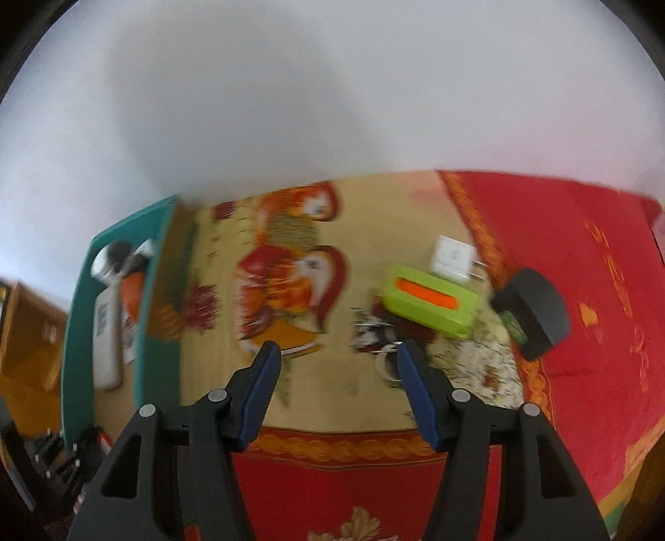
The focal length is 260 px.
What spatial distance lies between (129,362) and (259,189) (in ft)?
0.742

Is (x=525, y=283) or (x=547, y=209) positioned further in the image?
(x=547, y=209)

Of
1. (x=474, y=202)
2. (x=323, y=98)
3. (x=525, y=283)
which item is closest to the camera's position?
(x=525, y=283)

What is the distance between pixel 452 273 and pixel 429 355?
0.192ft

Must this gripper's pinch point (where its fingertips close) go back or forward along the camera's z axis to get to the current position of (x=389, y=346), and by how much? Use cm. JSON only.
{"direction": "forward", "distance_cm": 3.5}

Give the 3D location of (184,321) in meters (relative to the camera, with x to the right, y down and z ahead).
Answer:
(-0.136, 0.038, 0.197)

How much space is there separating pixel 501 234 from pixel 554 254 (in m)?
0.061

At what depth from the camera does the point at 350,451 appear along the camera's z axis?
0.450ft

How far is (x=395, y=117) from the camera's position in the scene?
18.2 centimetres

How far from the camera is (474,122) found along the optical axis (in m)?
0.174

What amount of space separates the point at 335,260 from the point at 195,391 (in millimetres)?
157

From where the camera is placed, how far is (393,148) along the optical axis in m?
0.211

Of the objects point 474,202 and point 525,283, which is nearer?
point 525,283

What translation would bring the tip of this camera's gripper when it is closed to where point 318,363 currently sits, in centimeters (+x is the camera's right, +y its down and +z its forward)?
(-1.4, 2.1, 3.9)

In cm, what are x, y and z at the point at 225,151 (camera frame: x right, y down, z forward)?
(-10.8, -12.4, 20.7)

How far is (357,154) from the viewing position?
218mm

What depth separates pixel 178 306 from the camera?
19.4cm

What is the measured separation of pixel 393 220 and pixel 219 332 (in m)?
0.173

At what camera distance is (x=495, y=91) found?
141 millimetres

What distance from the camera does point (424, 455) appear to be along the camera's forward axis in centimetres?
12.8

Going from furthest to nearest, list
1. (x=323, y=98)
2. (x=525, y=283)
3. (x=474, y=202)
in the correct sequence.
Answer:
1. (x=474, y=202)
2. (x=323, y=98)
3. (x=525, y=283)

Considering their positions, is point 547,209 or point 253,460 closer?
point 253,460

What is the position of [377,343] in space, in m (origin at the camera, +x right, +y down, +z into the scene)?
(0.027, 0.043, 0.168)

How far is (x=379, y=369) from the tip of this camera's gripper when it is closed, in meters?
0.046

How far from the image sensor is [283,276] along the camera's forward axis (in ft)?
0.667

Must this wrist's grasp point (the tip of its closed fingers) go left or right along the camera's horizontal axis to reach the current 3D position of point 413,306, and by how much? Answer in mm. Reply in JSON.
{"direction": "right", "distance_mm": 49}

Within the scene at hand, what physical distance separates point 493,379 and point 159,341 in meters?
0.247
